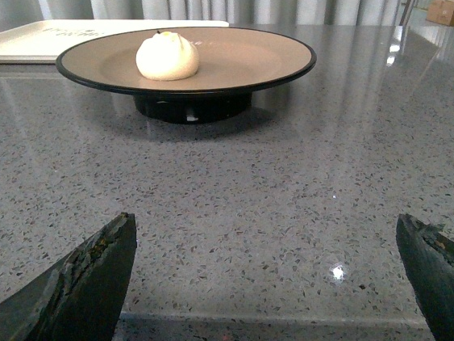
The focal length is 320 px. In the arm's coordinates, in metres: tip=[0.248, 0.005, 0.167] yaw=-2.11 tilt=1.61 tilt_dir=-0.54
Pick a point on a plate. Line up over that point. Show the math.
Plate: pixel (241, 60)
Where the gripper would land: (257, 325)
Gap right in the image ≈ -0.001 m
Gap up in the image ≈ 0.274 m
Image right, in the arm's axes = (cos(yaw), sin(yaw)) = (cos(-2.11), sin(-2.11)) = (-0.513, -0.858)
Image up, in the arm's axes = (-sin(yaw), cos(yaw)) = (0.858, -0.513)
Move = gap right × image right + gap up × image up = -0.001 × (-0.513, -0.858) + 0.274 × (0.858, -0.513) = (0.236, -0.140) m
Target = tip + move = (0.248, 0.005) + (0.236, -0.140) = (0.484, -0.135) m
Distance to move = √(0.236² + (-0.140)²) = 0.274 m
Lined up already (within 0.02 m)? 0.274 ≥ 0.02, so no
